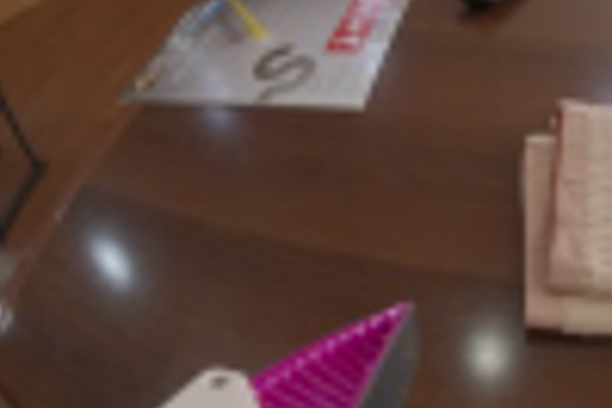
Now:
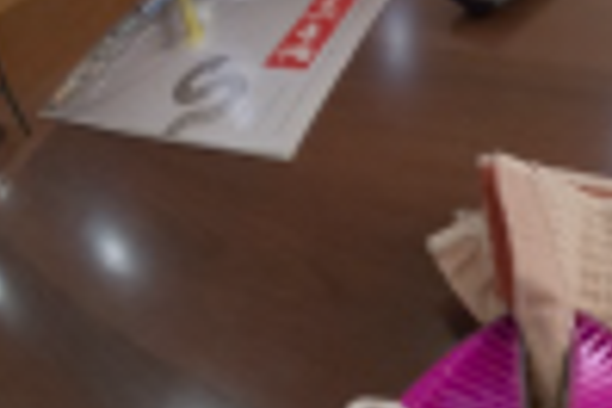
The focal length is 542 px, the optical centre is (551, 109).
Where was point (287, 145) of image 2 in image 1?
[358, 100]
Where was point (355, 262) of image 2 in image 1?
[423, 165]
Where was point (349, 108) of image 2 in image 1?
[398, 75]
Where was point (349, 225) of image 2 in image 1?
[414, 144]
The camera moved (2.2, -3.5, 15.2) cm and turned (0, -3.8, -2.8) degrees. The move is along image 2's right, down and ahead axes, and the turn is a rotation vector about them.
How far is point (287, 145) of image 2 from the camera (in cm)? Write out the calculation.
In image 1: (358, 100)
Lens distortion: too large to triangulate
Depth ≈ 28.5 cm
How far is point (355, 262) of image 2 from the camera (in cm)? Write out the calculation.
In image 1: (423, 165)
Lens distortion: too large to triangulate
Depth ≈ 23.0 cm
